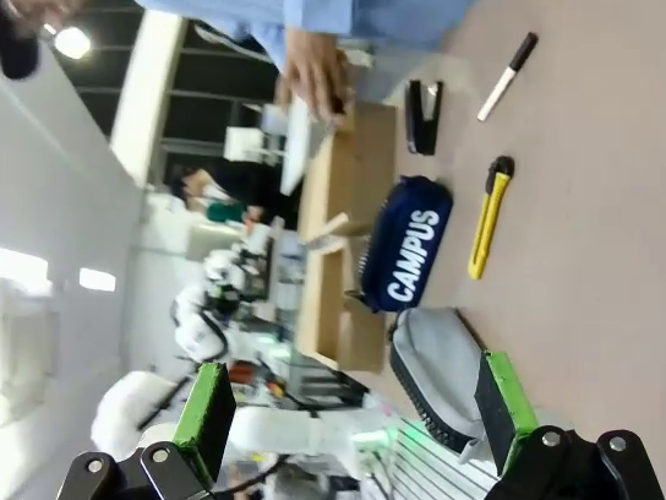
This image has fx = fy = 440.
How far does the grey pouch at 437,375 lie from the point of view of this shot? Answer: approx. 45.9 centimeters
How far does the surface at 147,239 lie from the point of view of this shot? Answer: approx. 600.5 centimeters
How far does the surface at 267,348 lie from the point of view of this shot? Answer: approx. 261.2 centimeters
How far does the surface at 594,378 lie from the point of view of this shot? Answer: approx. 31.6 centimeters
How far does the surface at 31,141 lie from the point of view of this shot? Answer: approx. 248.3 centimeters
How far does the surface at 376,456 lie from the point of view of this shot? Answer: approx. 100.9 centimeters
